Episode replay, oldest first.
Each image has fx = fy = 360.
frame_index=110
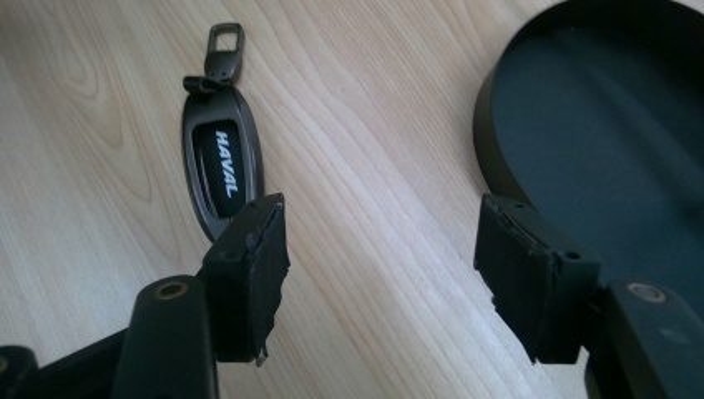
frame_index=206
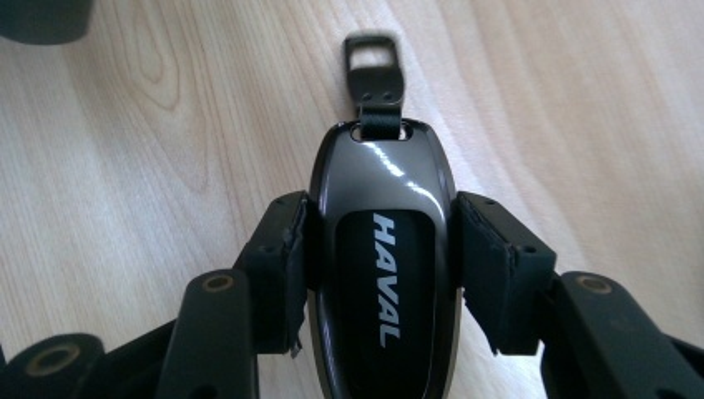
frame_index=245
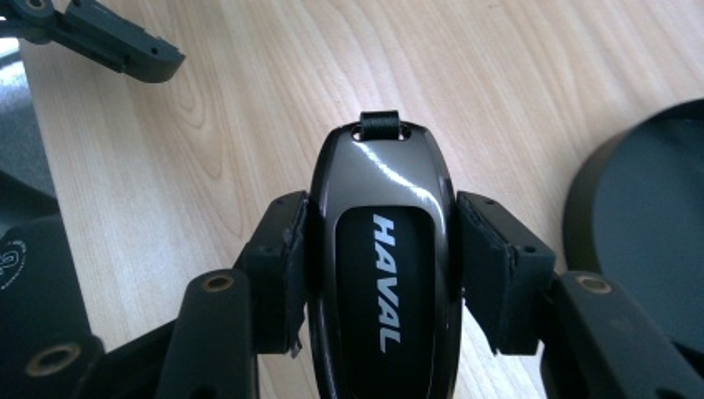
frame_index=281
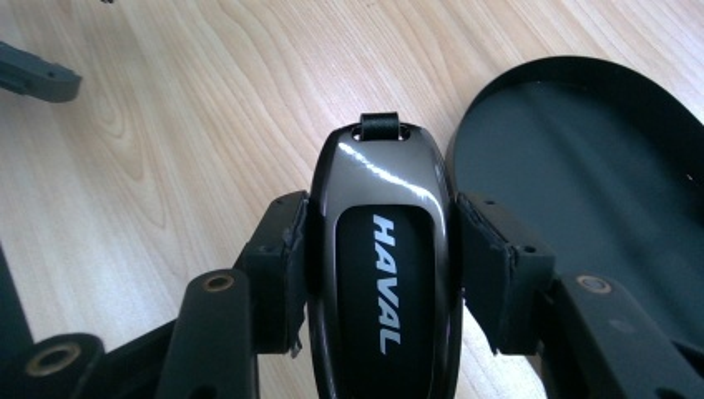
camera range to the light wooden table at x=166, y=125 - 257 mm
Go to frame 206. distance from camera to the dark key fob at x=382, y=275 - 83 mm
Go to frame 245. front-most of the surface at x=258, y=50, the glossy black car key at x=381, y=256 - The glossy black car key at x=381, y=256
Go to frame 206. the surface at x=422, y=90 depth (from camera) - 143 mm
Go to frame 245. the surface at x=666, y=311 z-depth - 198 mm
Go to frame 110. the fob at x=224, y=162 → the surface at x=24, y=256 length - 122 mm
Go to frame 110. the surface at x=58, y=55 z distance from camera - 222 mm
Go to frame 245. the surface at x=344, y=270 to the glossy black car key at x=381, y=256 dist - 9 mm
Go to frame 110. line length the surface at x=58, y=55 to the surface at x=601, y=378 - 302 mm
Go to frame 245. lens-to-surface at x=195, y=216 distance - 219 mm
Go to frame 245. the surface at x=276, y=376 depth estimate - 200 mm
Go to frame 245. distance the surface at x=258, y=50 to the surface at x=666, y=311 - 289 mm
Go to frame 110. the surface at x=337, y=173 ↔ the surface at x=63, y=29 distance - 198 mm
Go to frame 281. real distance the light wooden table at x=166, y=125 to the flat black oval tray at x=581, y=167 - 289 mm
